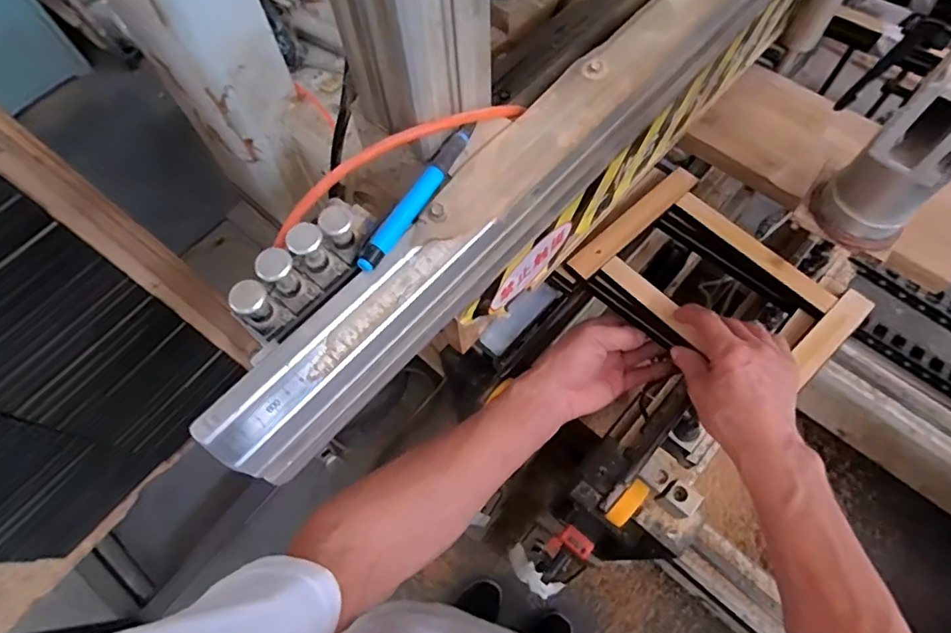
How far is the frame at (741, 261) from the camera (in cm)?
53.1
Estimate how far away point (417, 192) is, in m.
0.31
